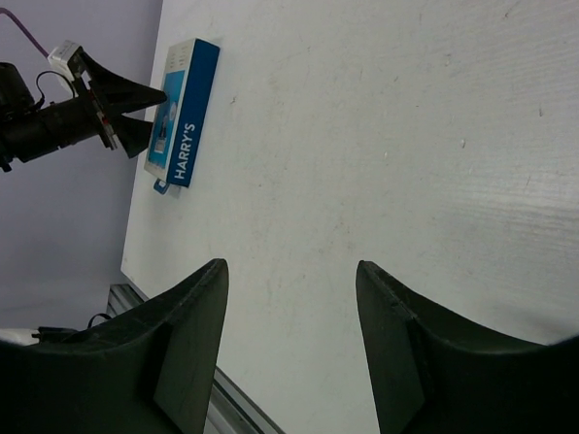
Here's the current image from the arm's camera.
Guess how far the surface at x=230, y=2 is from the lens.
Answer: 488 millimetres.
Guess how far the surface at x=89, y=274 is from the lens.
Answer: 779 millimetres.
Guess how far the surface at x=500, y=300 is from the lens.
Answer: 180 millimetres.
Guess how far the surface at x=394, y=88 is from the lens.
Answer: 248 millimetres.
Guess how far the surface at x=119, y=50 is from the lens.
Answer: 766 millimetres.
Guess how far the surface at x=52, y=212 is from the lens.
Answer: 729 millimetres.
